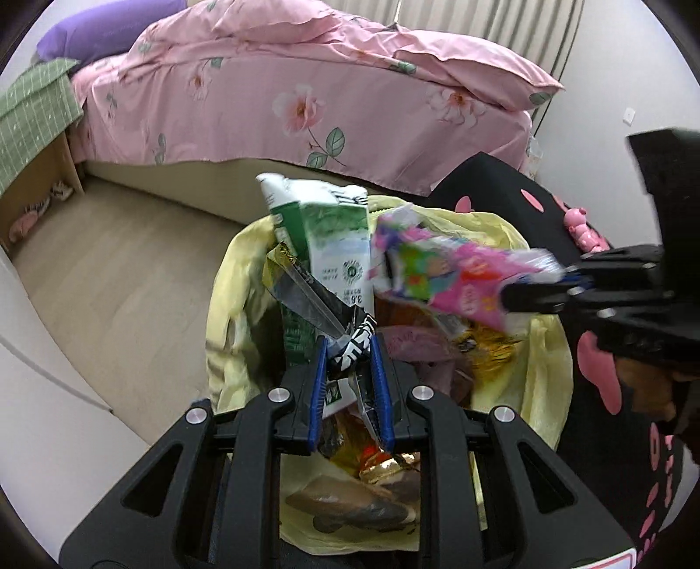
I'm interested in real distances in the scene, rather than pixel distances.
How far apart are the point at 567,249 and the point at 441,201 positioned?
0.816 feet

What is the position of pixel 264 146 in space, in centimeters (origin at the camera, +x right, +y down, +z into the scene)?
(-19.7, -31.9, 57.1)

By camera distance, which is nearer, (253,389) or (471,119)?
(253,389)

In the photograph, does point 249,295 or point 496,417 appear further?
point 249,295

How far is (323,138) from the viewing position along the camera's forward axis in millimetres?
522

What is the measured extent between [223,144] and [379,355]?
27.77 inches

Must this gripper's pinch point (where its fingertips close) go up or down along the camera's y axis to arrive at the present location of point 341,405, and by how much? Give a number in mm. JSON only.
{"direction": "down", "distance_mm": 41}

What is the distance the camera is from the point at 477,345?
14.6 cm

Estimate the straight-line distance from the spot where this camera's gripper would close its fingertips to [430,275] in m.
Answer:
0.059

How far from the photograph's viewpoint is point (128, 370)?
49.8 cm

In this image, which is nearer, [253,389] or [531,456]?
[531,456]

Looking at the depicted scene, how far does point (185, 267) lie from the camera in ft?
2.350

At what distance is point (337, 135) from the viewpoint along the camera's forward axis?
0.510 metres

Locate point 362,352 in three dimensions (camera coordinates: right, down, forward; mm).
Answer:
(7, 32, 115)

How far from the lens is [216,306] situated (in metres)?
0.121

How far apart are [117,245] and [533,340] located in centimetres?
112.5

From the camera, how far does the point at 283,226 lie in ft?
0.464

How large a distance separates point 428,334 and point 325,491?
105mm

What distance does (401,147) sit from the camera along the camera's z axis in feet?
1.603

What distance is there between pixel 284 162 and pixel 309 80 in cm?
21.5

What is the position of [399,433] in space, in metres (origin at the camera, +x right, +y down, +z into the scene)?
(0.015, 0.043, 0.066)

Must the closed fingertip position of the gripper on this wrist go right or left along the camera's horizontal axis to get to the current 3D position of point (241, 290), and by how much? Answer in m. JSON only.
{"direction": "left", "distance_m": 0.054}

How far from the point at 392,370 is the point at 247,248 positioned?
0.341 feet

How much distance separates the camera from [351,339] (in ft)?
0.388

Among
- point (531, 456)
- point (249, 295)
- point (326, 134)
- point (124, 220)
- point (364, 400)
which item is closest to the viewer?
point (531, 456)

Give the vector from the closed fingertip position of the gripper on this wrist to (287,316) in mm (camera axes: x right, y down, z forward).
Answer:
(-31, -15, 9)

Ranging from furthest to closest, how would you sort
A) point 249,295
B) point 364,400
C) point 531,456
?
point 249,295 > point 364,400 > point 531,456
